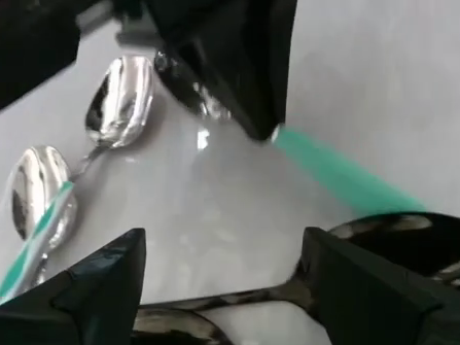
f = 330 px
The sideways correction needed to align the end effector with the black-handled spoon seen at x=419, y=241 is 71mm right.
